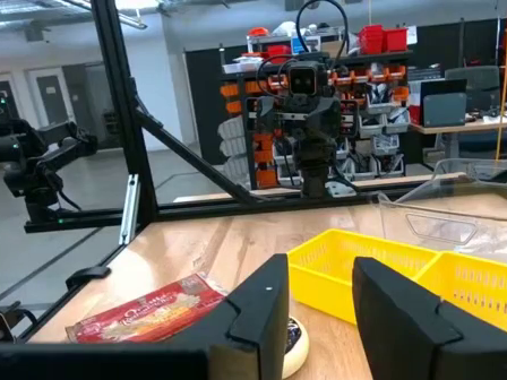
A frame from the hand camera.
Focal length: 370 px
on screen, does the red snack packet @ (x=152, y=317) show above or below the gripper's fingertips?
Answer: Below.
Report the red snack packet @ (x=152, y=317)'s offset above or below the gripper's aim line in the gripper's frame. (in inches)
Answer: Down: 8.1 inches.
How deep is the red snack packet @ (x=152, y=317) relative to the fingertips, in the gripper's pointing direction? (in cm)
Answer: Approx. 24.5 centimeters.
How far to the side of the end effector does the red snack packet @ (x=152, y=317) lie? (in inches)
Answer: Left: 6.2 inches.
